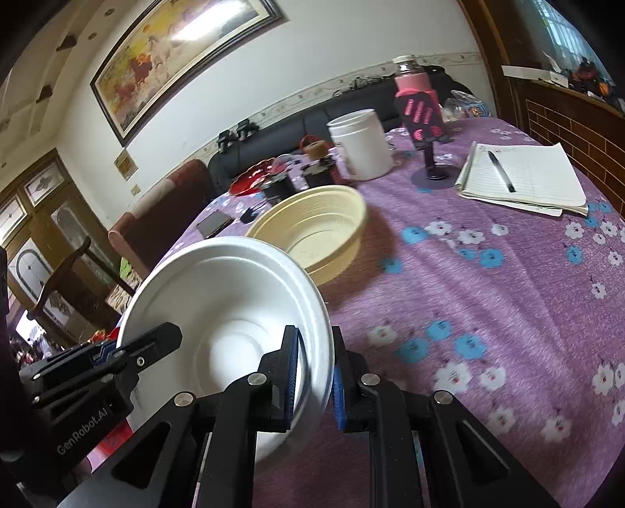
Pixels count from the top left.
i need the depth for pixel (199, 421)
Measure in cm.

Maybe 6.0cm.

Point to a white bowl.

(227, 297)

Check whether the camera can see a cream ribbed bowl. (Y/N)

Y.

Distance from pixel (165, 139) to pixel (299, 420) in cm?

Somewhere around 233.3cm.

